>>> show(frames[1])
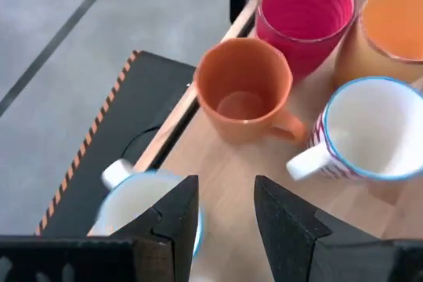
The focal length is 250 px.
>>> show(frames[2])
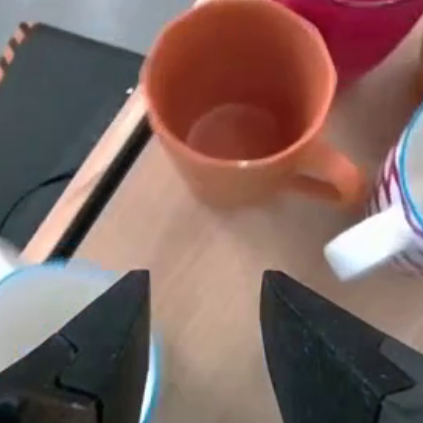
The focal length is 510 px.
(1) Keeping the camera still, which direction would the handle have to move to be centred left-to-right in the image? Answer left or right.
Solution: Left.
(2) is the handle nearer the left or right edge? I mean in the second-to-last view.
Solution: Right.
